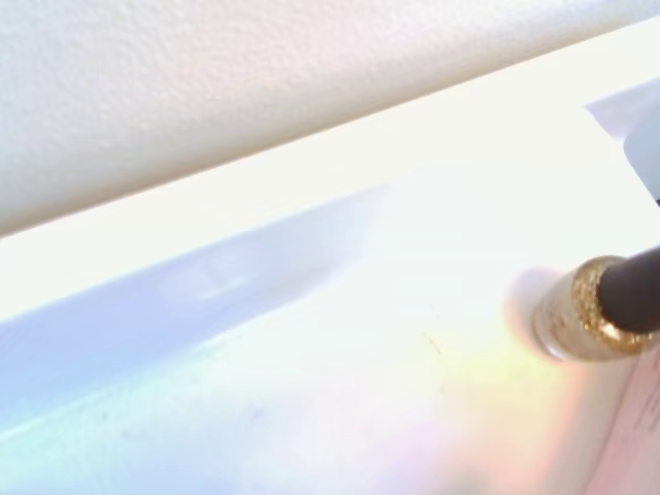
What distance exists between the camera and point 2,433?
16.3cm

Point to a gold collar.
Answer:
(591, 305)

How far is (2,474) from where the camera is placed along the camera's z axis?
0.16 meters
